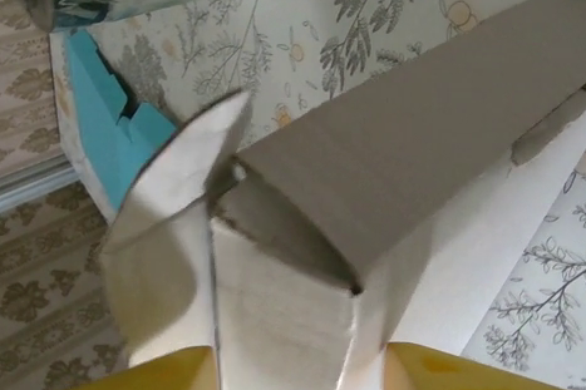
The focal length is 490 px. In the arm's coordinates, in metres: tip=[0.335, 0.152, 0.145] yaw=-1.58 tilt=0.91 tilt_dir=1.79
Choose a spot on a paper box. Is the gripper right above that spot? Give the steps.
Paper box: pixel (370, 226)
Going straight down, the gripper lands at: (301, 369)
Error right in the image ≈ 0.007 m
Error up in the image ≈ 0.035 m
Image right, in the arm's axes = (cos(yaw), sin(yaw)) = (cos(-1.58), sin(-1.58)) = (-0.009, -1.000)
Image up, in the arm's axes = (-sin(yaw), cos(yaw)) = (1.000, -0.009)
Move = error right * image right + error up * image up = 0.007 * (-0.009, -1.000) + 0.035 * (1.000, -0.009) = (0.035, -0.007) m
New position = tip + move = (0.335, 0.152) + (0.035, -0.007) = (0.370, 0.145) m
Distance to move = sqrt(0.035^2 + (-0.007)^2) = 0.036 m
Lined up (within 0.02 m)? 0.036 >= 0.02, so no
